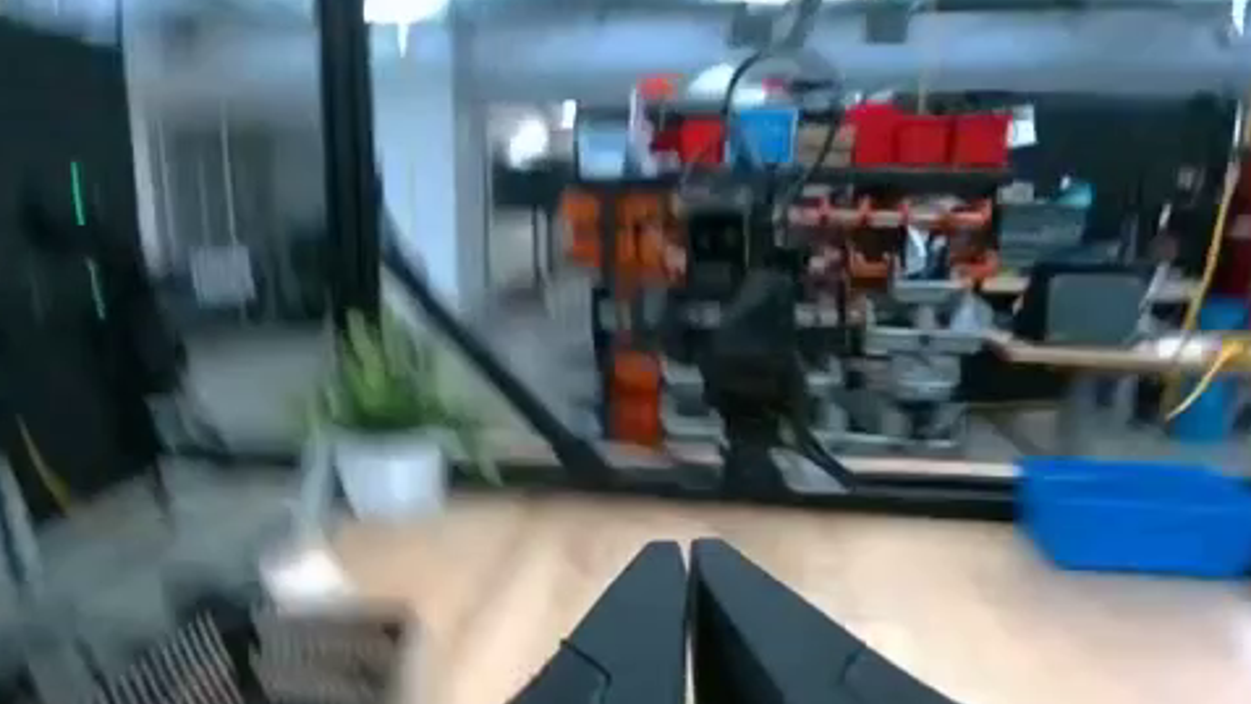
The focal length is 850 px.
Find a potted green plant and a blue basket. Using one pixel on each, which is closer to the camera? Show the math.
Potted green plant: at (388, 414), depth ≈ 68.4 cm
Blue basket: at (1121, 516), depth ≈ 61.2 cm
Comparison: 61.2 < 68.4
Closer to the camera: blue basket
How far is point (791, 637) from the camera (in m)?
0.075
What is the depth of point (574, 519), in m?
0.710
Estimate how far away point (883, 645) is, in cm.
49.8
